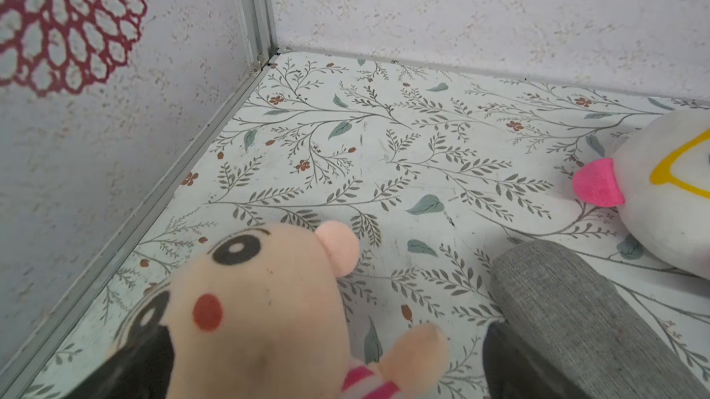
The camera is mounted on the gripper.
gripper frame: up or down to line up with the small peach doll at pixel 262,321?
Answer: down
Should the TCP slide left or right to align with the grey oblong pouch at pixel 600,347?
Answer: right
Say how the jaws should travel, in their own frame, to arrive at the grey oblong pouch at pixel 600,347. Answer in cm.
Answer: 13.1 centimeters to the right, then 6.6 centimeters down, then 4.3 centimeters forward
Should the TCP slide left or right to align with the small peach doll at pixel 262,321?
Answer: left
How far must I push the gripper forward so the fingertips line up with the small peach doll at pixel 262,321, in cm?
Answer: around 2.4 centimeters
